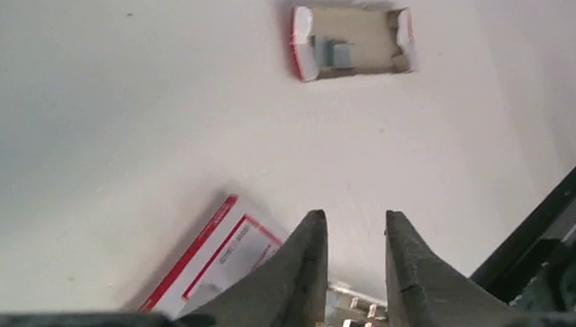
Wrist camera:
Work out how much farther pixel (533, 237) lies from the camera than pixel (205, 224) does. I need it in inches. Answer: With pixel (205, 224) set to zero depth, pixel (533, 237) sits at 5.3 inches.
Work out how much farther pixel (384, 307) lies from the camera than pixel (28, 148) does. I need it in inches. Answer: With pixel (28, 148) set to zero depth, pixel (384, 307) sits at 3.1 inches.
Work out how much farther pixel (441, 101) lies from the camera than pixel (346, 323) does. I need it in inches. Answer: With pixel (346, 323) set to zero depth, pixel (441, 101) sits at 1.8 inches.
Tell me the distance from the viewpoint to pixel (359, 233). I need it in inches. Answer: The z-distance from the camera to pixel (359, 233) is 11.1 inches.
